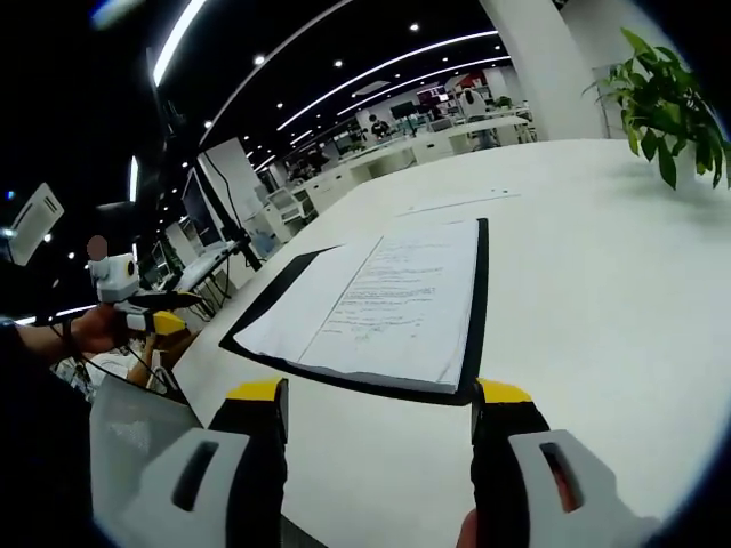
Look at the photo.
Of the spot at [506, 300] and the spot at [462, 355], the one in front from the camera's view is the spot at [462, 355].
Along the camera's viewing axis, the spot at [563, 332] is six inches out.
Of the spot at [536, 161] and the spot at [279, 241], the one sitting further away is the spot at [279, 241].
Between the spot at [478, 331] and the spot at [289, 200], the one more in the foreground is the spot at [478, 331].
